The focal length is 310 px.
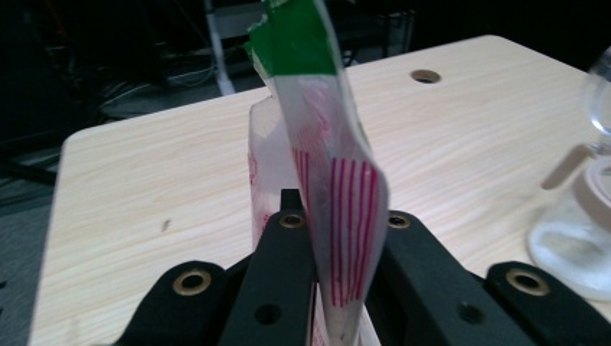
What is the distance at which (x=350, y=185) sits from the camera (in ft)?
0.209

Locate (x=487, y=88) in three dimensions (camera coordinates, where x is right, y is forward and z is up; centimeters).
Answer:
(29.4, 49.5, 13.4)

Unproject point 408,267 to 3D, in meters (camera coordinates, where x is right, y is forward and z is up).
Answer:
(0.021, 0.063, -0.019)

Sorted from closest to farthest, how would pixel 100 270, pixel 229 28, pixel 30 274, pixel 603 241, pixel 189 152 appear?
pixel 603 241, pixel 100 270, pixel 189 152, pixel 30 274, pixel 229 28

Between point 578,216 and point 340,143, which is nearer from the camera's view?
point 340,143

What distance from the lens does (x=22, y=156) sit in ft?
4.044

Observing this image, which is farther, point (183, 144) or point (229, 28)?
point (229, 28)

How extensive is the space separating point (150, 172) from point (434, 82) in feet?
1.462

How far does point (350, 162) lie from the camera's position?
6.4 cm

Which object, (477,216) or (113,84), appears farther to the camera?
(113,84)

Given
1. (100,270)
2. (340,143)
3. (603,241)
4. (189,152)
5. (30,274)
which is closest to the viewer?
(340,143)

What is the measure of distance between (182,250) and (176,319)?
0.866 feet

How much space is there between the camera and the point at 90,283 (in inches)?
10.72

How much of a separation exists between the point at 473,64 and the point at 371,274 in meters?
0.609

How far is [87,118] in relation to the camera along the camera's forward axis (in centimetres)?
136.4

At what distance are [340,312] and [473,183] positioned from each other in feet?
1.094

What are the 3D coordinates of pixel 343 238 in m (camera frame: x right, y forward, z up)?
(0.008, 0.067, -0.014)

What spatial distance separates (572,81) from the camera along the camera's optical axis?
0.510 metres

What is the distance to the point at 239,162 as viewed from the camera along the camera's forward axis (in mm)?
379

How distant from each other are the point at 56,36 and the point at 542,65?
75.29 inches

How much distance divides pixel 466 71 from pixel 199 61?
1.709 meters

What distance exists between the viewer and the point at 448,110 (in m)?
0.453

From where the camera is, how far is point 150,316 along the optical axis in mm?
53
